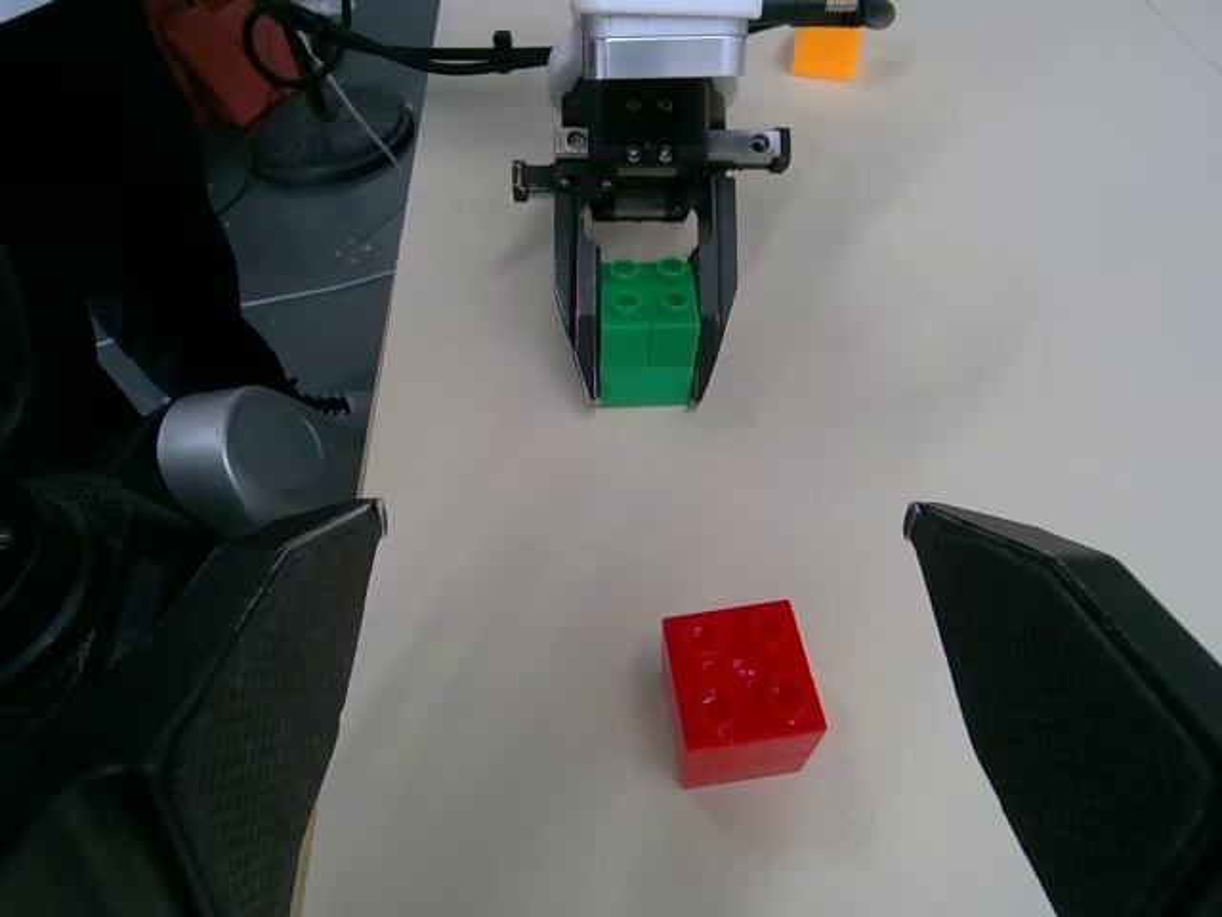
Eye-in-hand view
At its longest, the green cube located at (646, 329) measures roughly 4.6 centimeters.
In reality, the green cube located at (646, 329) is 2.9 centimeters wide.
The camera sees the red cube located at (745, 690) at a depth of 15.6 centimeters.
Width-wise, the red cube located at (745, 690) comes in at 3.0 centimeters.
